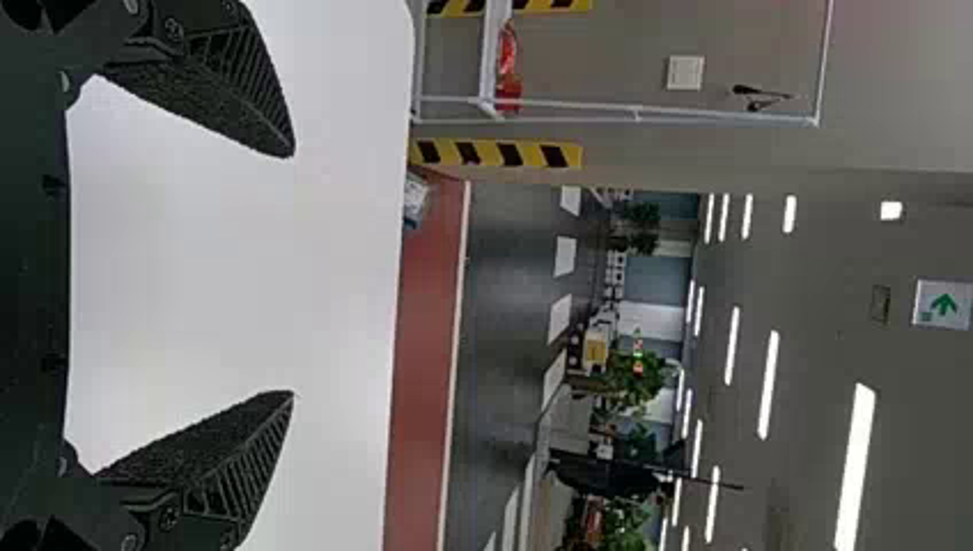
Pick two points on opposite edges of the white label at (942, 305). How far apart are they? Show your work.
Actual span ≈ 21.5 cm
Edges: (941, 326), (945, 282)
Span in pixels = √((945 − 941)² + (326 − 282)²) = 44 px
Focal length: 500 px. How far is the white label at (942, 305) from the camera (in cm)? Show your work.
Distance from the camera = focal length × actual span / span in pixels = 500 × 21.5 / 44 = 244.3 cm
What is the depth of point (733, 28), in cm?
184.0
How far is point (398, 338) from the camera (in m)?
2.401
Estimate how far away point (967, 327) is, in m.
2.387
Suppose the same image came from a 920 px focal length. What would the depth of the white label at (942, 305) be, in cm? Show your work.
Distance from the camera = focal length × actual span / span in pixels = 920 × 21.5 / 44 = 449.5 cm
